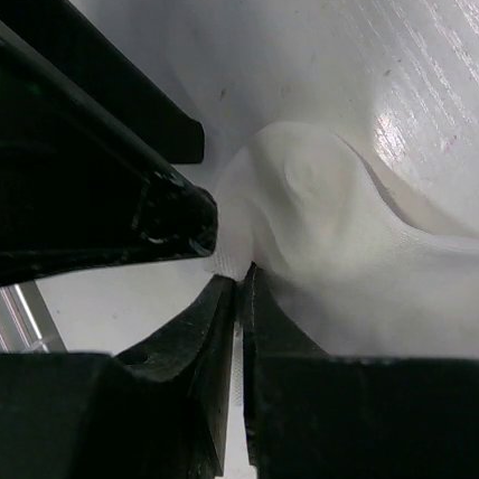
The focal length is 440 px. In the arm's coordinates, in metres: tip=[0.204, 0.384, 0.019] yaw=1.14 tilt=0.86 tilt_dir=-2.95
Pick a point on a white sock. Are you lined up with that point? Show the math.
White sock: pixel (374, 285)
Spot straight below the gripper: (253, 272)
Offset right in the image ≈ 0.044 m
Offset up in the image ≈ 0.005 m (as if seen from straight overhead; perspective puts the point's pixel below the landing spot)
Image right, in the arm's axes = (cos(yaw), sin(yaw)) = (cos(1.14), sin(1.14)) = (0.418, 0.909)
Image up, in the arm's axes = (-sin(yaw), cos(yaw)) = (-0.909, 0.418)
Move = offset right · image right + offset up · image up = 0.044 · (0.418, 0.909) + 0.005 · (-0.909, 0.418) = (0.014, 0.042) m
Goal = tip + move = (0.204, 0.384) + (0.014, 0.042) = (0.218, 0.426) m
Distance to move = √(0.014² + 0.042²) = 0.044 m
Lined up (within 0.02 m)? 0.044 ≥ 0.02, so no
